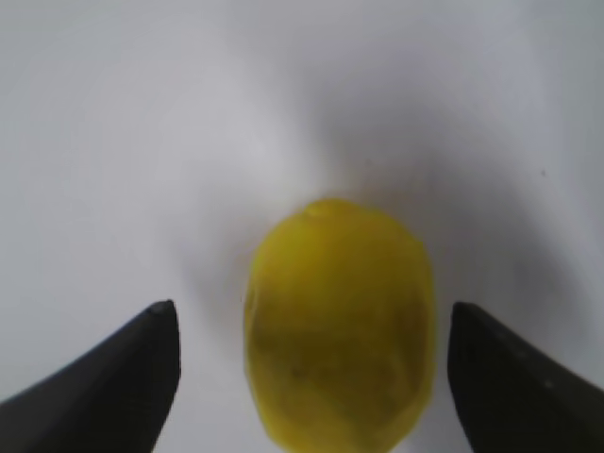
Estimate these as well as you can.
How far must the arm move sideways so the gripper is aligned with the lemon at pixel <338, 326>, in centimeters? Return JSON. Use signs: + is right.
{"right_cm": 0.6}
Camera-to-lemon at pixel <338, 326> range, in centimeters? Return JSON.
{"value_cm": 10.7}
